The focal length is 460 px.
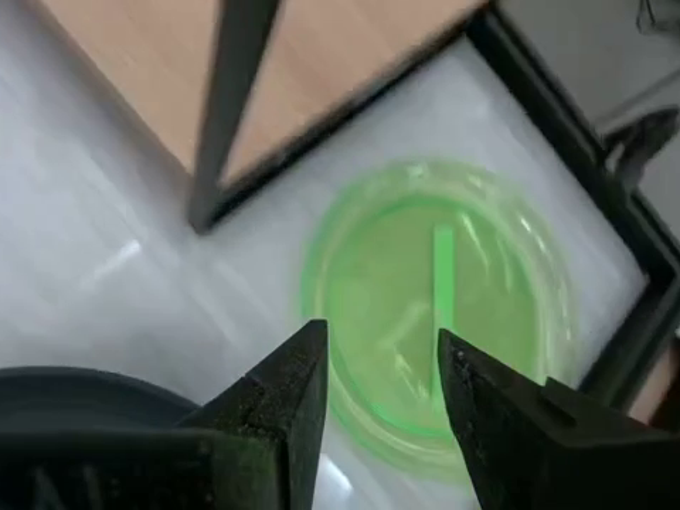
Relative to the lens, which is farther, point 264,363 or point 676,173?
point 676,173

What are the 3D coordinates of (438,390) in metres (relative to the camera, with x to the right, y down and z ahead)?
(0.047, 0.065, 0.222)

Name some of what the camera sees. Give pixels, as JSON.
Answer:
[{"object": "shelf", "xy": [248, 71]}]

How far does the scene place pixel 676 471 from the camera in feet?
0.130

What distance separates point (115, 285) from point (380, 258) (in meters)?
0.119

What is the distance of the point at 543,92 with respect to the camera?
26.9 centimetres

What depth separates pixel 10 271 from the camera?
0.555ft

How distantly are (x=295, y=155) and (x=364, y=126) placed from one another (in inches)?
1.68

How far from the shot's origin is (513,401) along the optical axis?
0.068 metres

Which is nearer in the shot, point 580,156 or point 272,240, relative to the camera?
point 272,240

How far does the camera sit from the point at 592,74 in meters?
1.579

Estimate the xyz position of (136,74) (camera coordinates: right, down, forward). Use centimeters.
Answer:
(-7.2, -6.4, 16.0)

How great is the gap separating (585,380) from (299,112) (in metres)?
0.209

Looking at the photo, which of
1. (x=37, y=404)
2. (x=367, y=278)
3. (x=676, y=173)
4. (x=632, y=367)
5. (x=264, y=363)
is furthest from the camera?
(x=676, y=173)

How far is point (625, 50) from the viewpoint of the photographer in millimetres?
1668

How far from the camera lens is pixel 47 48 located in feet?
0.620

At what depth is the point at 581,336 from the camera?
260 millimetres
